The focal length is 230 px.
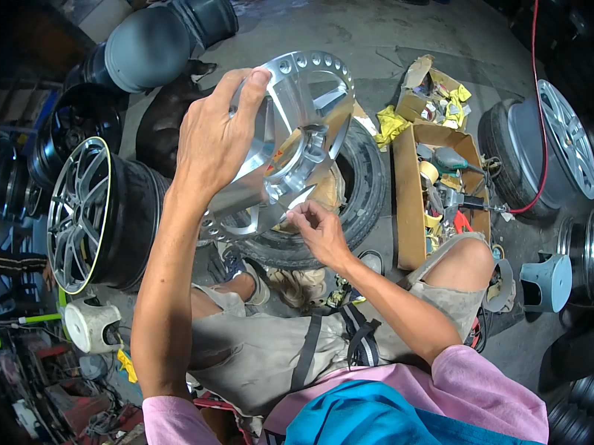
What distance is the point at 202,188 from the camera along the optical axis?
19.2 cm

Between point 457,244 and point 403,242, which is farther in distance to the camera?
point 403,242

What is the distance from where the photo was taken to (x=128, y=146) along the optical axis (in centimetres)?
92.5

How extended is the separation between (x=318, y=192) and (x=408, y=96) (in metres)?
0.494

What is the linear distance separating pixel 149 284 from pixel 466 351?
40.7cm

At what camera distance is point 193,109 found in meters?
0.185

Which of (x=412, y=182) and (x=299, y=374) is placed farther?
(x=412, y=182)

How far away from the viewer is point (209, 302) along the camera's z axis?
1.089 ft

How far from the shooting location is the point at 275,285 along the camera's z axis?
713 millimetres

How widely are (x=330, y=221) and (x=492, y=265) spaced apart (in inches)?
12.75

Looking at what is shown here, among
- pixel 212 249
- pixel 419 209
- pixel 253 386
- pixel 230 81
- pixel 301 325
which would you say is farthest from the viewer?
pixel 212 249

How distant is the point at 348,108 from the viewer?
39.5cm

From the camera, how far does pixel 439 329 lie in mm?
276

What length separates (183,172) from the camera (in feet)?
0.624

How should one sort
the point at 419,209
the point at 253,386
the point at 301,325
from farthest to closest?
1. the point at 419,209
2. the point at 301,325
3. the point at 253,386

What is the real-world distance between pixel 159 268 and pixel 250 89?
182mm

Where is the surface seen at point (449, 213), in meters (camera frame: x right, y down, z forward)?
(0.503, -0.034, 0.630)

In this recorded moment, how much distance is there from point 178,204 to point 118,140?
126.2cm

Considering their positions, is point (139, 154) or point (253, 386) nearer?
point (253, 386)

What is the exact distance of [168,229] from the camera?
18.9 centimetres

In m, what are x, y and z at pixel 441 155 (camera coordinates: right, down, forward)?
(0.462, -0.221, 0.606)

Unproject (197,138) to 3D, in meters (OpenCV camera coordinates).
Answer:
(-0.091, -0.077, 0.184)

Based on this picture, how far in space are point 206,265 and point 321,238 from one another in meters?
0.559
